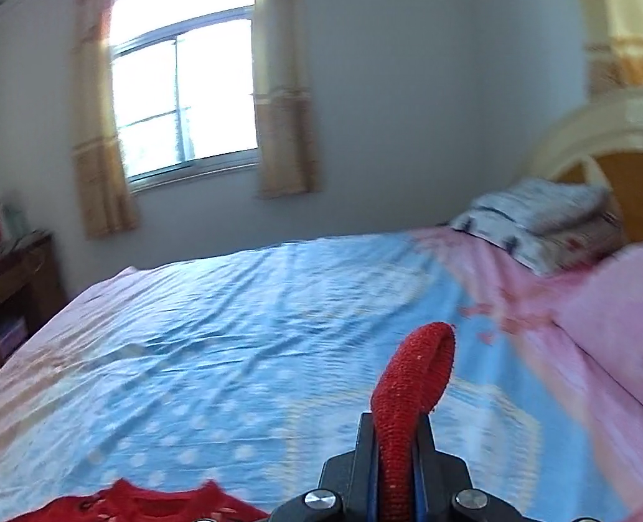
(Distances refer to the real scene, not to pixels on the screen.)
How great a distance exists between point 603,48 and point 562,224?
633 mm

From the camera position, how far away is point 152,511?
1.229 ft

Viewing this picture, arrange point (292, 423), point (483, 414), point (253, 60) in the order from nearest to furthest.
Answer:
point (483, 414) < point (292, 423) < point (253, 60)

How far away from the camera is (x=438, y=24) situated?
1.904 meters

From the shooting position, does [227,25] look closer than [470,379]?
No

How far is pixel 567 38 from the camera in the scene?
1.046 meters

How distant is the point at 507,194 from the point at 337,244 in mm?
669

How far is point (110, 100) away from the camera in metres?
1.930

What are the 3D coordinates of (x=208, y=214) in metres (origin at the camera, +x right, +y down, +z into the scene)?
(-0.678, -0.292, 2.227)

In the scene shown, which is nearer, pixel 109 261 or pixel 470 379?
pixel 470 379

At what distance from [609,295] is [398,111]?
1758 mm

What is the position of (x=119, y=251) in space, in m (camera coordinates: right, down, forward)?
(-1.324, -0.113, 2.253)

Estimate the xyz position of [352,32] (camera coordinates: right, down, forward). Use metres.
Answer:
(0.115, -1.333, 1.926)

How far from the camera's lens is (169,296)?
1.121 meters

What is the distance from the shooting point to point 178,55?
2.024m

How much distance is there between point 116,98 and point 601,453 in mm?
2686

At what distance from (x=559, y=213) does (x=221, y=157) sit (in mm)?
1836

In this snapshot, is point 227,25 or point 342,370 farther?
point 227,25

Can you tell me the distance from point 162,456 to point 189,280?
2.671 ft

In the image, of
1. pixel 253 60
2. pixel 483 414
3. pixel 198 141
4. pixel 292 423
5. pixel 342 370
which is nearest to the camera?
pixel 483 414

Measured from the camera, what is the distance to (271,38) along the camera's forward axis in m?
1.863

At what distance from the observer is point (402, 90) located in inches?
79.49

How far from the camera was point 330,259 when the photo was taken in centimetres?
123.8
